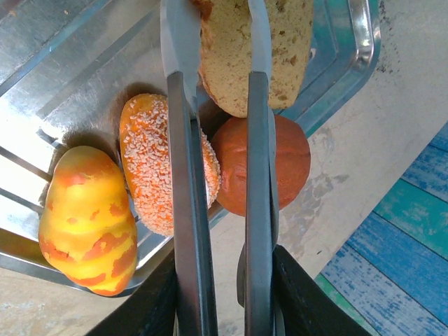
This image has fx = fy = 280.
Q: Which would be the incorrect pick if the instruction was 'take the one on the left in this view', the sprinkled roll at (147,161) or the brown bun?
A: the brown bun
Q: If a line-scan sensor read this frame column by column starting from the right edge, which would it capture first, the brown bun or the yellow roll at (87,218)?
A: the brown bun
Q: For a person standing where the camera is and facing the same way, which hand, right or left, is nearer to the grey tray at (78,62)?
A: left
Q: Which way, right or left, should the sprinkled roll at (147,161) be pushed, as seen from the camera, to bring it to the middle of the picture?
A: right
